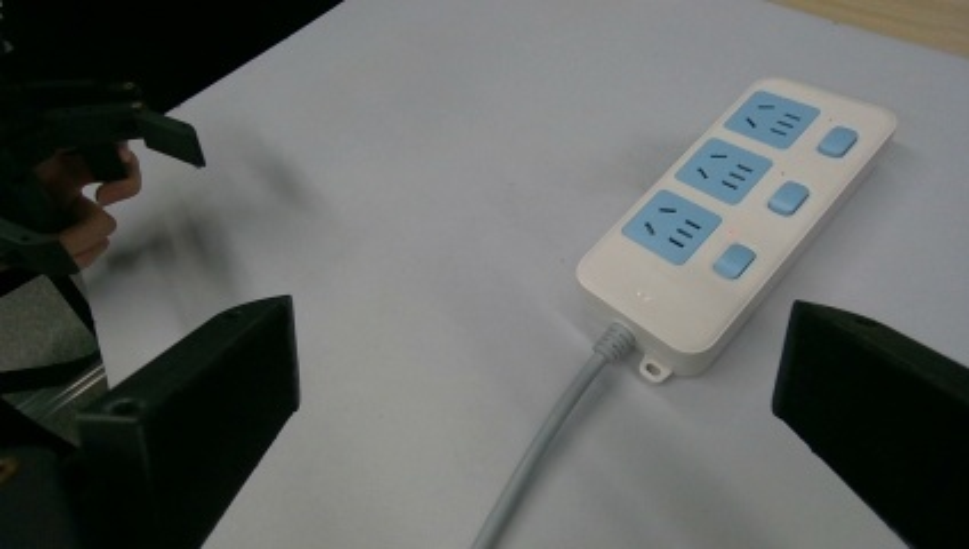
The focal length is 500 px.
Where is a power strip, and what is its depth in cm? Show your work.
Pixel: (684, 266)
Endpoints: (680, 160), (790, 267)
Size in pixels = sqrt((790 - 680)^2 + (267 - 160)^2) = 153 px
Actual size ≈ 7.3 cm
Depth = focal length * actual size / size in pixels = 500 * 7.3 / 153 = 23.9 cm
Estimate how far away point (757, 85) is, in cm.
26.7
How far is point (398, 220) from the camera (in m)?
0.324
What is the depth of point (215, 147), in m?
0.429
